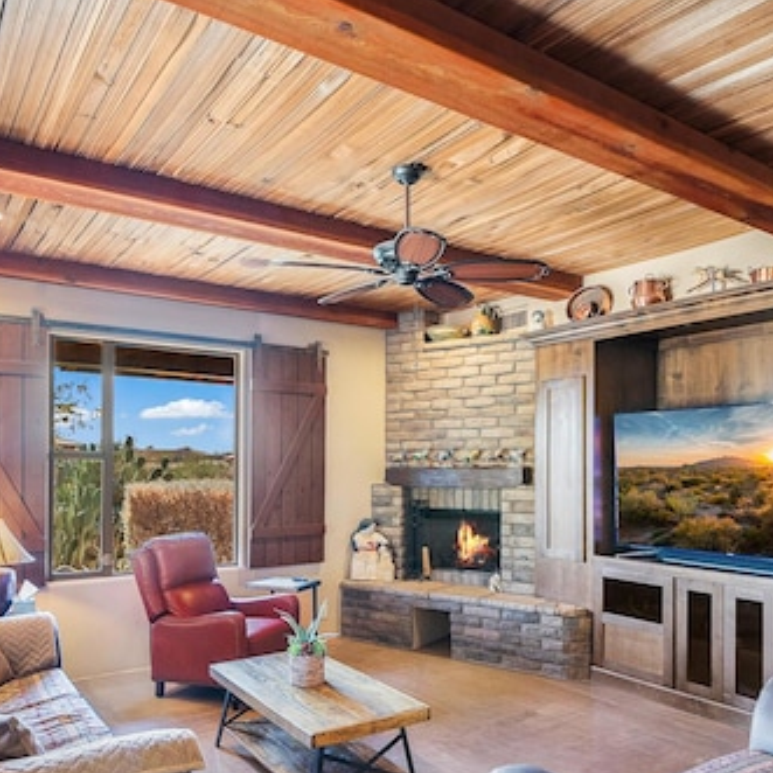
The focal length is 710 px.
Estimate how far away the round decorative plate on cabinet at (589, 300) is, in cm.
493.4
